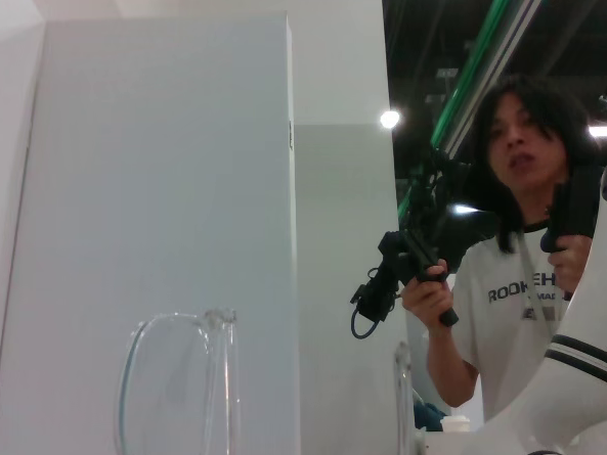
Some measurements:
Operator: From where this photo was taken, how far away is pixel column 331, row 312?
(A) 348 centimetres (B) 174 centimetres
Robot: B
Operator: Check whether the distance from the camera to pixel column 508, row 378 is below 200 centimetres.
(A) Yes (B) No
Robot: A
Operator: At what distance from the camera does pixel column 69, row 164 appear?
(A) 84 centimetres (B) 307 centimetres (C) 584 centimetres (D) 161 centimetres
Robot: A
